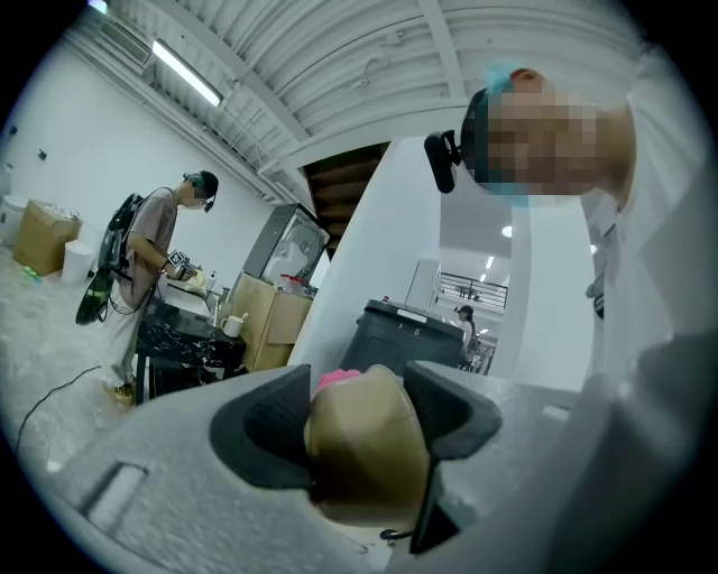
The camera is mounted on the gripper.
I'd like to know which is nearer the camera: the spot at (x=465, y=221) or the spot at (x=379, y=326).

The nearer one is the spot at (x=379, y=326).

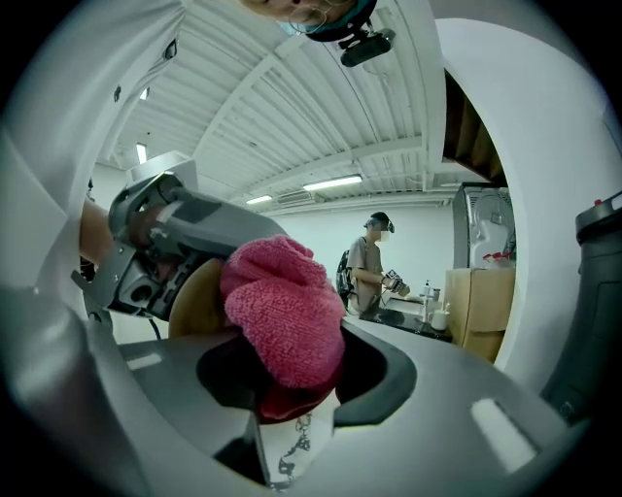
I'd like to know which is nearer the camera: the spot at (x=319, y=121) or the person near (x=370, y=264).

The nearer one is the person near (x=370, y=264).

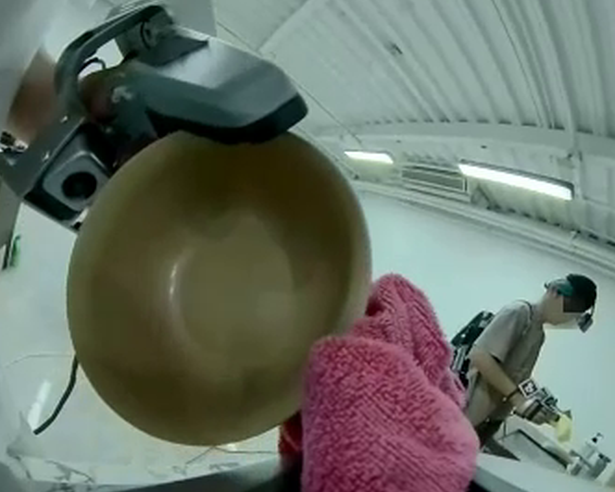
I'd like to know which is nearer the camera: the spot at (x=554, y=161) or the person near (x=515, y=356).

The nearer one is the person near (x=515, y=356).

